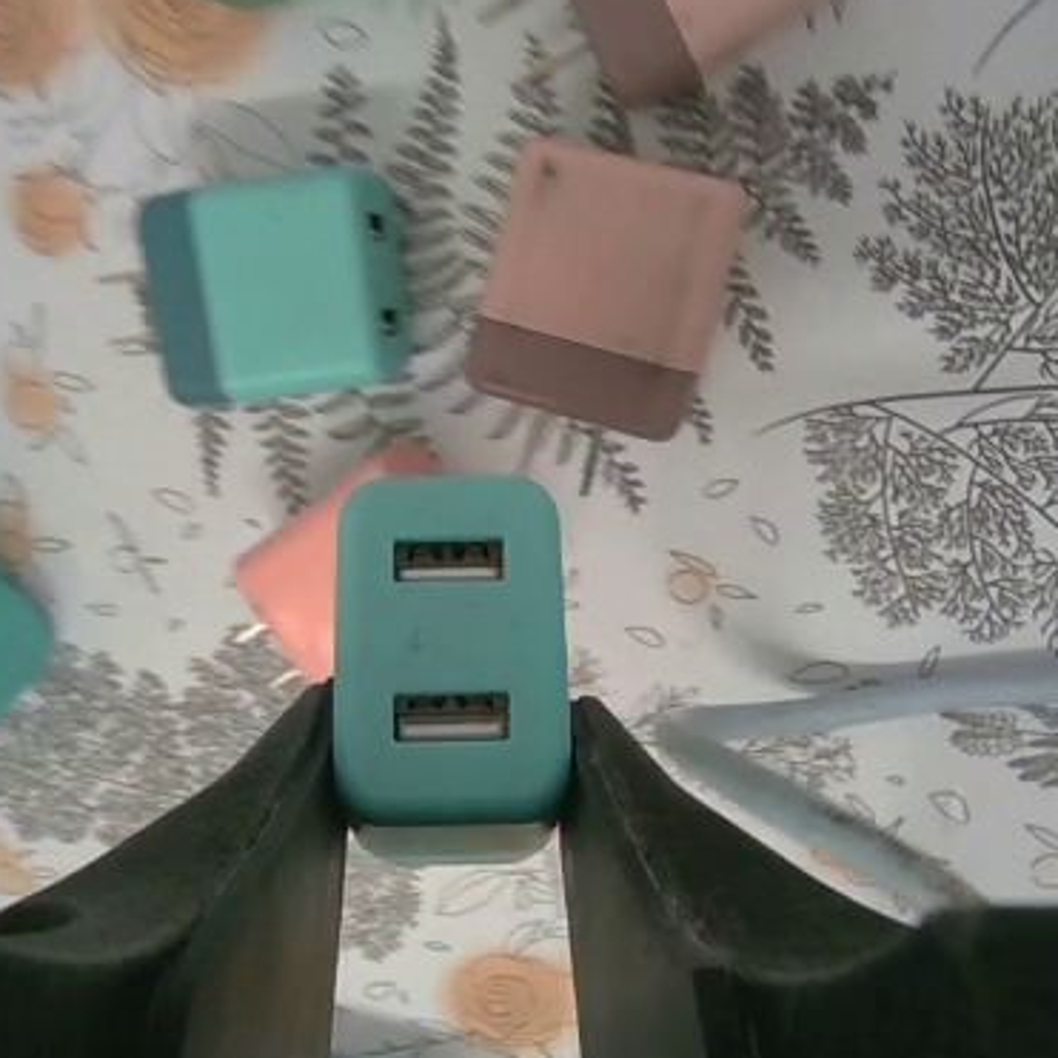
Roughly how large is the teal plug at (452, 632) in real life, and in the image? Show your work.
Actual size ≈ 3.9 cm
Edge pixels: (452, 477), (452, 828)
Size in pixels = 828 - 477 = 351 px
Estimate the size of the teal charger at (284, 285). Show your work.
Actual size ≈ 4.9 cm
Edge pixels: (152, 303), (404, 269)
Size in pixels = sqrt((404 - 152)^2 + (303 - 269)^2) = 254 px
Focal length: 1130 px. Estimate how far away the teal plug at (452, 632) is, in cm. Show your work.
Distance = focal length * actual size / size in pixels = 1130 * 3.9 / 351 = 12.6 cm
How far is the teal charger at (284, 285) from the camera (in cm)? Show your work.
Distance = focal length * actual size / size in pixels = 1130 * 4.9 / 254 = 21.8 cm
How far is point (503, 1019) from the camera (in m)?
0.28
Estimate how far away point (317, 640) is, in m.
0.23
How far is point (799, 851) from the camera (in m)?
0.24
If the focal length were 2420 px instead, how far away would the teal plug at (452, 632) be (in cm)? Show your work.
Distance = focal length * actual size / size in pixels = 2420 * 3.9 / 351 = 26.9 cm
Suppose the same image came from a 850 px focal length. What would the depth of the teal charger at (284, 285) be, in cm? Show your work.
Distance = focal length * actual size / size in pixels = 850 * 4.9 / 254 = 16.4 cm
